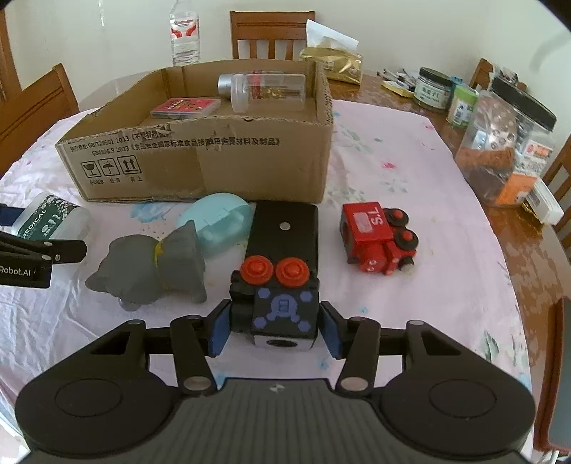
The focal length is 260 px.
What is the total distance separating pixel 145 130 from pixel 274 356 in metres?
0.179

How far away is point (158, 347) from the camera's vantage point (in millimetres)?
87

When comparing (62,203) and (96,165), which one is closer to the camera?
(62,203)

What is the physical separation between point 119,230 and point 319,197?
175mm

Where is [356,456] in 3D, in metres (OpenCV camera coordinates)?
(0.014, 0.037, 0.034)

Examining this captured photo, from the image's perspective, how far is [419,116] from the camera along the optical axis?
0.368 m

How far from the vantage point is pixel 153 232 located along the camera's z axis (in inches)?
8.04

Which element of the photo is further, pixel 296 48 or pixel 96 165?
pixel 296 48

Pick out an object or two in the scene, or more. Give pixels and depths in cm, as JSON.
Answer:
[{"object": "blocky black toy car", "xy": [277, 307], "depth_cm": 12.5}, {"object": "red toy train", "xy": [375, 240], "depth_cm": 16.8}, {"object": "smooth pale-blue egg-shaped case", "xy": [218, 221], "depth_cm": 18.2}, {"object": "flat black case", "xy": [285, 221], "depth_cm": 20.0}]

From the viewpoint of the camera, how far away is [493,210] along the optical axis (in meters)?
0.233

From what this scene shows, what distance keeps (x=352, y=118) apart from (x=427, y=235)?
0.216m

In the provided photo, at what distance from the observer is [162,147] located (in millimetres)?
178

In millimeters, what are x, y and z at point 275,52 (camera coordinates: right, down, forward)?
(-6, -896, 1006)

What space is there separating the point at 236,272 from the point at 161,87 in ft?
1.195

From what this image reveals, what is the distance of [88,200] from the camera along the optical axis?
0.741 ft

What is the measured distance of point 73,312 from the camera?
0.155 m

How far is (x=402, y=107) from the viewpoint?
0.393 metres

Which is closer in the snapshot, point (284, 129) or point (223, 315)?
point (223, 315)
